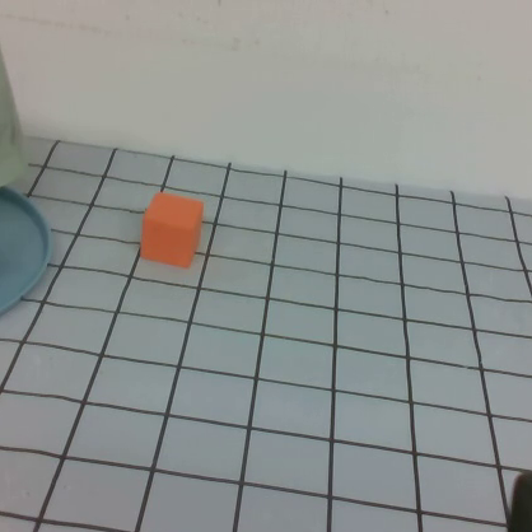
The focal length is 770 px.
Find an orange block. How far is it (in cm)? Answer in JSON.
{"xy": [171, 229], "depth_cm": 54.4}
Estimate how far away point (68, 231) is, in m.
0.576
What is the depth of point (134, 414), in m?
0.450
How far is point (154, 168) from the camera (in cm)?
65.4
